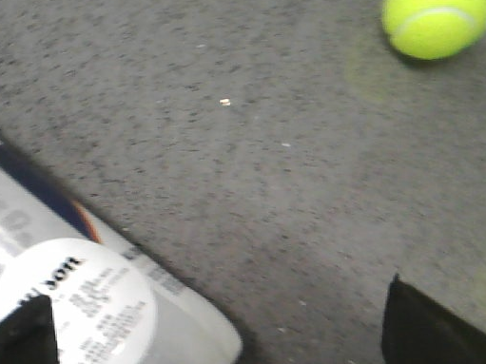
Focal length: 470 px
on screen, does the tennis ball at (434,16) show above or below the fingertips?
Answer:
above
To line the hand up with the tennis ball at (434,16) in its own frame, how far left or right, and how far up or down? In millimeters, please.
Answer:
right by 136, up by 72
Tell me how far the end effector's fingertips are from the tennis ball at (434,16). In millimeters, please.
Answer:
272
